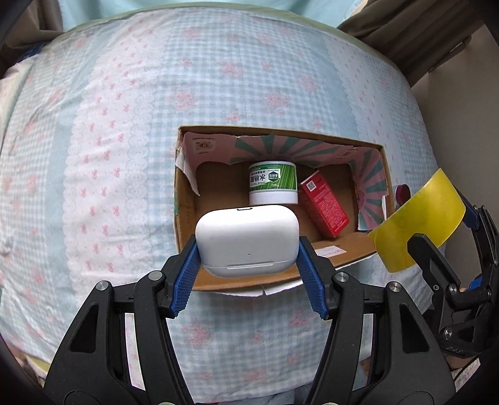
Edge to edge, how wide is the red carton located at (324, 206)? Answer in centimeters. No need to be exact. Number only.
5

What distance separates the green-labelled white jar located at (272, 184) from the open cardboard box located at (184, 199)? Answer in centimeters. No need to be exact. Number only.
11

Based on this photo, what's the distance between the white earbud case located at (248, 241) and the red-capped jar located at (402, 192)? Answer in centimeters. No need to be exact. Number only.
43

